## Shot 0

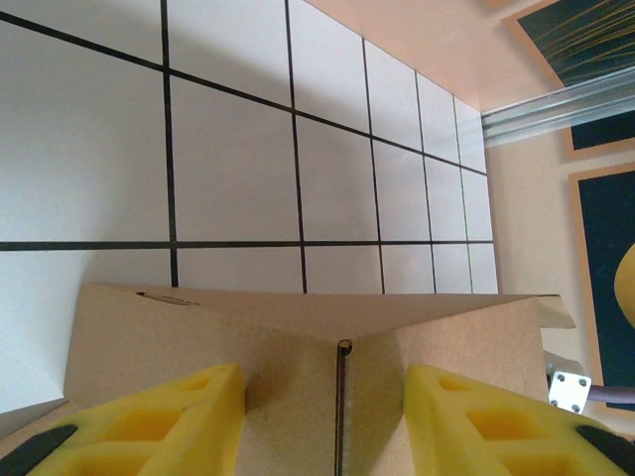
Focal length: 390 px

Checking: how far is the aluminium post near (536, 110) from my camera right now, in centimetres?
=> roughly 55.3 centimeters
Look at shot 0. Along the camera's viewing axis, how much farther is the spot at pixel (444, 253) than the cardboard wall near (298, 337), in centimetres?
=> roughly 37.1 centimeters
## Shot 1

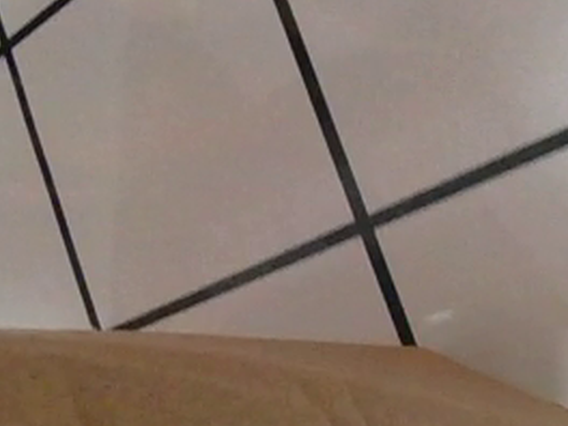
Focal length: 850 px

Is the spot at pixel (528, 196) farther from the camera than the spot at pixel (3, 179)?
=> no
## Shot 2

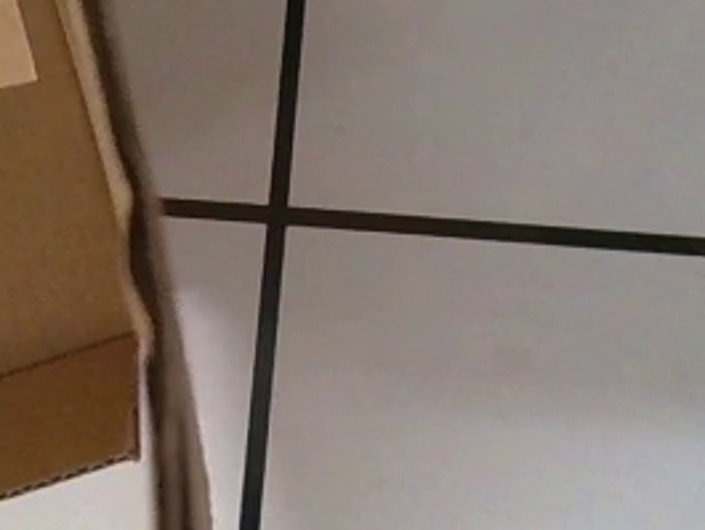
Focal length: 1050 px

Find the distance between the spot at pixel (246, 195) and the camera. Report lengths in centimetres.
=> roughly 21.5 centimeters
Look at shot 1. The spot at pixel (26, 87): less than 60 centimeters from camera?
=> yes
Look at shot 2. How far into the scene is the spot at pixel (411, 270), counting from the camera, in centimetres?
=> roughly 21.3 centimeters
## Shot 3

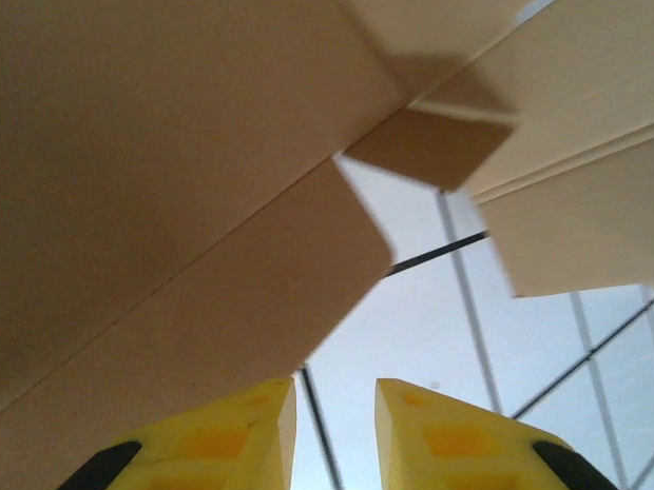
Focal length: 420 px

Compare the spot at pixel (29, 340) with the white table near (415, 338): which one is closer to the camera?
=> the spot at pixel (29, 340)
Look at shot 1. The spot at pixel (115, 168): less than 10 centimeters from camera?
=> no
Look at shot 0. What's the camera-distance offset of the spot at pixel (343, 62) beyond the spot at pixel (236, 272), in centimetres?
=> roughly 10.2 centimeters
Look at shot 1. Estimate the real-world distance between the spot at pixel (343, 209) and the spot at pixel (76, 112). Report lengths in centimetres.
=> roughly 9.7 centimeters
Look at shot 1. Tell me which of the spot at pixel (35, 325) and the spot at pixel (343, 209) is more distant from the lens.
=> the spot at pixel (35, 325)
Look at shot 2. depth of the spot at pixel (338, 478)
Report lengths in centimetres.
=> roughly 20.0 centimeters
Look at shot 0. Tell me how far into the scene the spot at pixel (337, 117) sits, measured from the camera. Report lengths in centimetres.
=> roughly 33.4 centimeters
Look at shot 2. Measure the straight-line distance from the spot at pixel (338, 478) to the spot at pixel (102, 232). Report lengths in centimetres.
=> roughly 6.5 centimeters
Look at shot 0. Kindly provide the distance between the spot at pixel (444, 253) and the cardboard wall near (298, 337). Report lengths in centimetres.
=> roughly 40.2 centimeters
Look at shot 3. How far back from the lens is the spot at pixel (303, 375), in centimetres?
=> roughly 16.3 centimeters
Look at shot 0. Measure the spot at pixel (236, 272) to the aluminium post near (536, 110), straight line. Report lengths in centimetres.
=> roughly 51.8 centimeters
